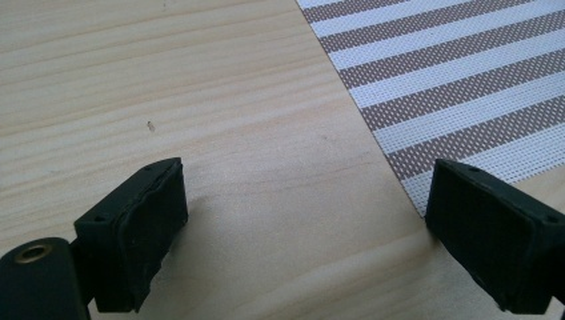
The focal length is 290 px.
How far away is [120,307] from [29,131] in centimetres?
9.6

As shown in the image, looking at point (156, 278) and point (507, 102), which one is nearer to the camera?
point (156, 278)

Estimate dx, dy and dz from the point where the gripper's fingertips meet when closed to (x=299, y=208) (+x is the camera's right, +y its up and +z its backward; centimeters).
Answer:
(-0.4, -0.9, 1.2)

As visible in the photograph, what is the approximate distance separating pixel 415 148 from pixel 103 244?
0.106 meters

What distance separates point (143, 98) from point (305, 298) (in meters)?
0.103

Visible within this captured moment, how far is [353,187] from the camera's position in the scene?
105mm

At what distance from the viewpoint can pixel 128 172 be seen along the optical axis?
0.353 ft

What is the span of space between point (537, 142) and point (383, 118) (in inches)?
2.40

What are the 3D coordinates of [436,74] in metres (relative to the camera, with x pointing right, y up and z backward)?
(0.070, 0.039, -0.131)

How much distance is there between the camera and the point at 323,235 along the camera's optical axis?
9.7 cm

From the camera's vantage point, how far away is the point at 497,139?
114 mm

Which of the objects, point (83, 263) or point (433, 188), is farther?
point (433, 188)

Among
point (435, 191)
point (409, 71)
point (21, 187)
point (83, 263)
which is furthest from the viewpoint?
point (409, 71)

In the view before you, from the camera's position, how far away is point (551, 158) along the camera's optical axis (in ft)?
0.363

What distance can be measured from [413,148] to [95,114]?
13.0cm

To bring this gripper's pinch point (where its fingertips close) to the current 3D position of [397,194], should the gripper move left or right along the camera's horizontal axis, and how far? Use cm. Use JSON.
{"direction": "right", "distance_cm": 3.2}

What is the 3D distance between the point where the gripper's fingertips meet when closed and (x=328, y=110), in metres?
0.031

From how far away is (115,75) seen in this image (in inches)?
5.12

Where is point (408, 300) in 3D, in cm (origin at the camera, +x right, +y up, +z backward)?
(3.8, -4.3, -8.8)

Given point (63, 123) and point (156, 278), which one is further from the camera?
point (63, 123)

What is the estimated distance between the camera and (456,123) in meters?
0.118

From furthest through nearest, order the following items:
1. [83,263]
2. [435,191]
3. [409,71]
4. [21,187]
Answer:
1. [409,71]
2. [21,187]
3. [435,191]
4. [83,263]

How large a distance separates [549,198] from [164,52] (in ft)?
0.552

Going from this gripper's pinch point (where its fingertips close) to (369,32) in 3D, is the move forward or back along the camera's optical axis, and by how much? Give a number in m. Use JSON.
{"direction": "forward", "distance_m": 0.030}

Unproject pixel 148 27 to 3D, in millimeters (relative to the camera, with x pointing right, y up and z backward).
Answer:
(-68, 67, -145)

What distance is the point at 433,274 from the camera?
9.1cm

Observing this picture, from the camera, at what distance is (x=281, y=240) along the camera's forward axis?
0.096 metres
